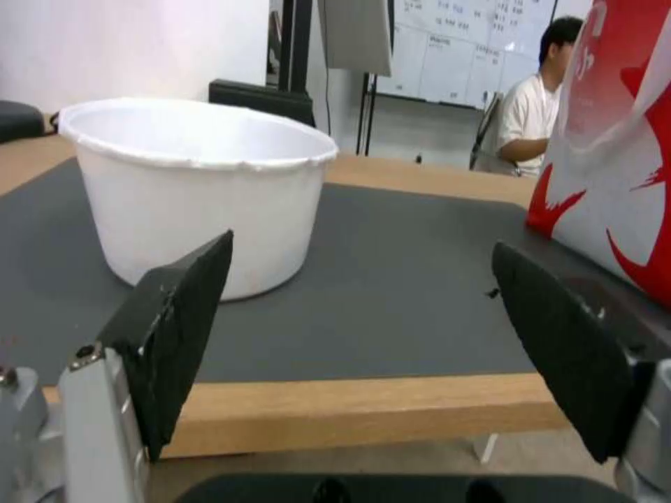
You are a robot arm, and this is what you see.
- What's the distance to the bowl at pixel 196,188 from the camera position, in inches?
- Estimated at 9.8 in.
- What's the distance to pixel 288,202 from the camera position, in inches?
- Estimated at 11.4 in.
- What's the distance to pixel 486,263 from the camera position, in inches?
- Estimated at 18.4 in.
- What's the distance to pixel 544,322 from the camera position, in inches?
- Estimated at 4.1 in.
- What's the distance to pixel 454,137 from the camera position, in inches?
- Estimated at 125.6 in.
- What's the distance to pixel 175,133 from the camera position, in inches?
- Estimated at 15.7 in.
